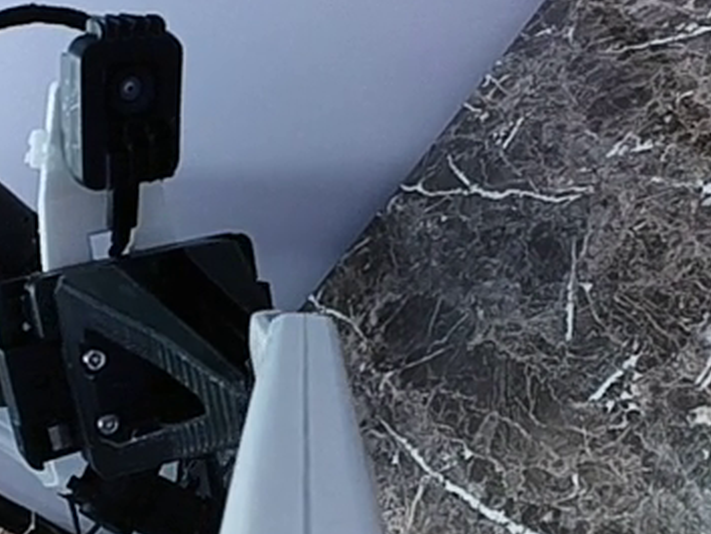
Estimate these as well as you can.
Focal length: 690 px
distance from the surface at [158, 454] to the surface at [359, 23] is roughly 644 mm
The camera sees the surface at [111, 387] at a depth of 200 mm.
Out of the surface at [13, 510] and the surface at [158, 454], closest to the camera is the surface at [158, 454].
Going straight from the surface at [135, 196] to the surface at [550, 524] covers 293 mm.
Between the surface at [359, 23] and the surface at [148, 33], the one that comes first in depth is the surface at [148, 33].
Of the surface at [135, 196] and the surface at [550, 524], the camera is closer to the surface at [135, 196].
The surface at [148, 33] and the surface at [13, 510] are 812 mm apart.
